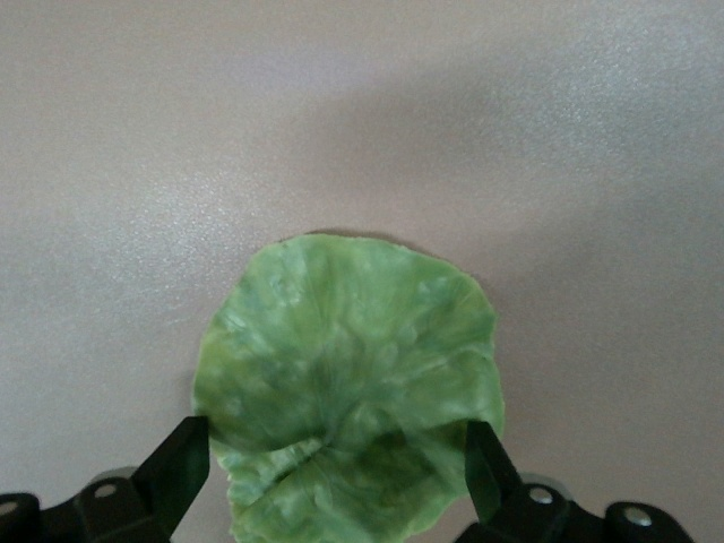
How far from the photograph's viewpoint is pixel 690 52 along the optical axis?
0.131m

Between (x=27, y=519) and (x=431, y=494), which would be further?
(x=431, y=494)

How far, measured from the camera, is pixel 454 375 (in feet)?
0.475

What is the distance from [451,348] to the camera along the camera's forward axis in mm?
145

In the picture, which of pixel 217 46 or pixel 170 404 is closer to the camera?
pixel 217 46

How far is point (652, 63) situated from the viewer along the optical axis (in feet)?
0.432

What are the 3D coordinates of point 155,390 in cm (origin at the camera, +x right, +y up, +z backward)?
(-7.5, -4.1, -15.6)

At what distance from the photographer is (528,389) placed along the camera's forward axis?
0.502ft

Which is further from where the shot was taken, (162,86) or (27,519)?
(162,86)

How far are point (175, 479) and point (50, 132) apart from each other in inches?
4.52

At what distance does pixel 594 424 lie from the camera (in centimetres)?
15.5

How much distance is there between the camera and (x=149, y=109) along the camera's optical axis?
0.449 feet

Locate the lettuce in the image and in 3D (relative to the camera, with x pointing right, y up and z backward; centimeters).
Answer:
[350,397], at (-0.5, -4.1, -14.8)

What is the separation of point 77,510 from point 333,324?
0.080 m

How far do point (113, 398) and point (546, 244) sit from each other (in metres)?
0.160

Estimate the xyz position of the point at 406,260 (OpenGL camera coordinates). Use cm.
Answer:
(1.3, 0.5, -14.0)

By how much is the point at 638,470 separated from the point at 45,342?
218 millimetres

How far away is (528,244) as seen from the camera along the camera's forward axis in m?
0.143
